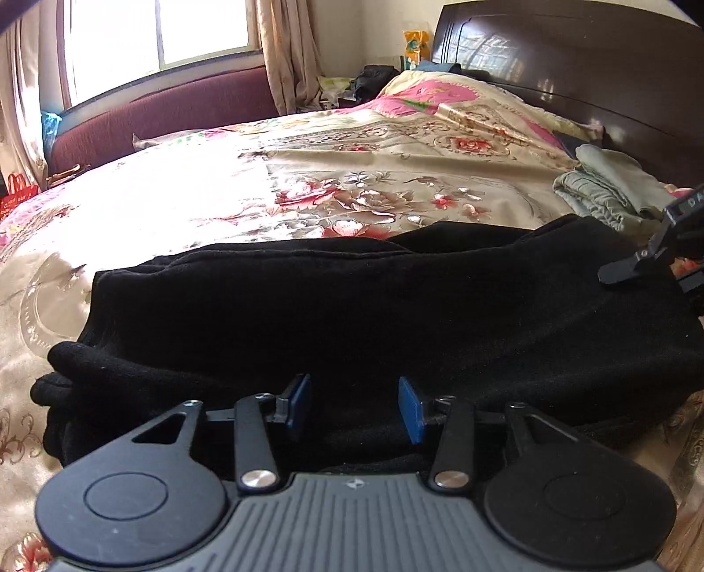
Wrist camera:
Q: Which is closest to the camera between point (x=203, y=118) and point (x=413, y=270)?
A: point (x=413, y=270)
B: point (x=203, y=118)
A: A
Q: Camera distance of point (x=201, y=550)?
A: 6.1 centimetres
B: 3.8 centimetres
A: B
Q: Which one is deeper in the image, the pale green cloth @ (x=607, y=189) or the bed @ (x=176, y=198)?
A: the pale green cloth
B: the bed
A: B
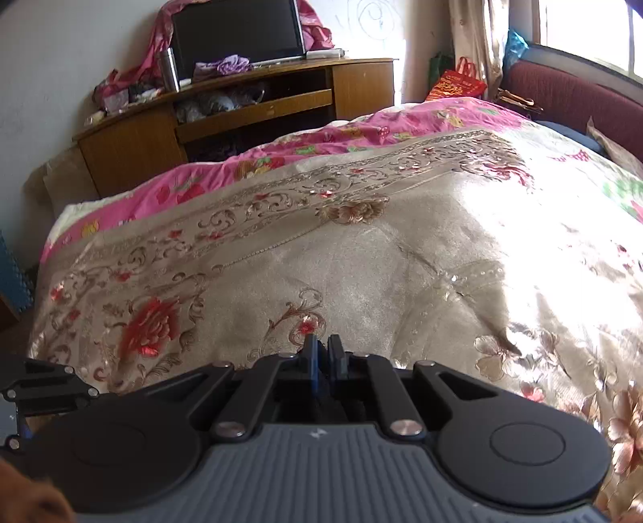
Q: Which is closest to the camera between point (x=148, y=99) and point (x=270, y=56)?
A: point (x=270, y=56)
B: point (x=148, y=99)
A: B
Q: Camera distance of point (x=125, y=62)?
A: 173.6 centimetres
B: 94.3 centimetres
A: B
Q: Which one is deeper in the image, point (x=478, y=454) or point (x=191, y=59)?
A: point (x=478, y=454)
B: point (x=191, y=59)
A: B
